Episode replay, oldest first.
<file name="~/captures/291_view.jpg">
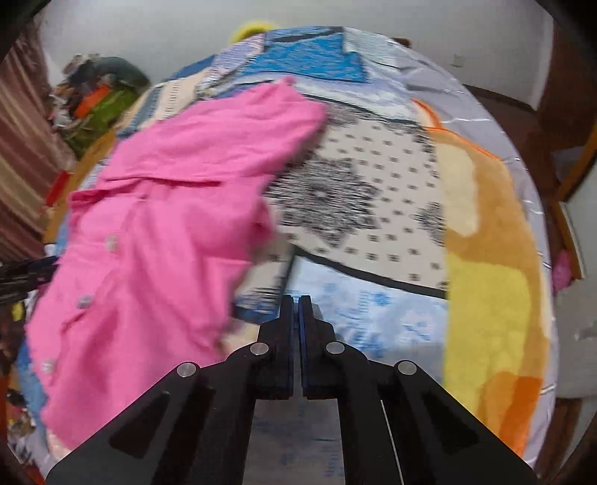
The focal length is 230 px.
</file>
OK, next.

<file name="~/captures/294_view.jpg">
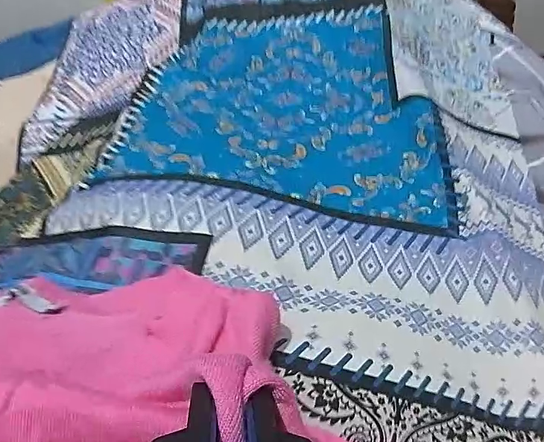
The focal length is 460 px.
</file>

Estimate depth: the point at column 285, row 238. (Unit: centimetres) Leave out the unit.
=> 26
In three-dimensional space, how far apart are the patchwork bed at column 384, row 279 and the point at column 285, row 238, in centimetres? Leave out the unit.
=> 6
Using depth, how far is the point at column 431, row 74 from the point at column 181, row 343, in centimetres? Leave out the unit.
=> 31
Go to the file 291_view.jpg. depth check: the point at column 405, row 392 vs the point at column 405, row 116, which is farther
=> point at column 405, row 116
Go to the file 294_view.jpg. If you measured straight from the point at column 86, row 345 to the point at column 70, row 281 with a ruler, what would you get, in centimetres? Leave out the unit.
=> 7
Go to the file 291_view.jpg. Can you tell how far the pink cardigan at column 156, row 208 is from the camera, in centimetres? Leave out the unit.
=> 15
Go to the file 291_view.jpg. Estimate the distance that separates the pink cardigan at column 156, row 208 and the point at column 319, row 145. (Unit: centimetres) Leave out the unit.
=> 17
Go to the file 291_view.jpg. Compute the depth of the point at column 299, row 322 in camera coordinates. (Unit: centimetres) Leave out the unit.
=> 10
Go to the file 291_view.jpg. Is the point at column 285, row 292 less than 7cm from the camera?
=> No
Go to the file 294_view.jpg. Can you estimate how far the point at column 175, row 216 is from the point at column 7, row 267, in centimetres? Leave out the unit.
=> 13
